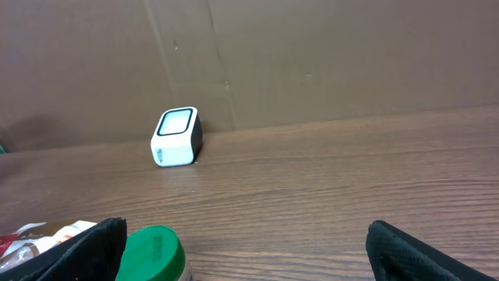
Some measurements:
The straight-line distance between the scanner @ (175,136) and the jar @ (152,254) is 319mm.
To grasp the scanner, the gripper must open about 108mm.
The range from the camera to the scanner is 517mm.
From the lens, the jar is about 223mm away.
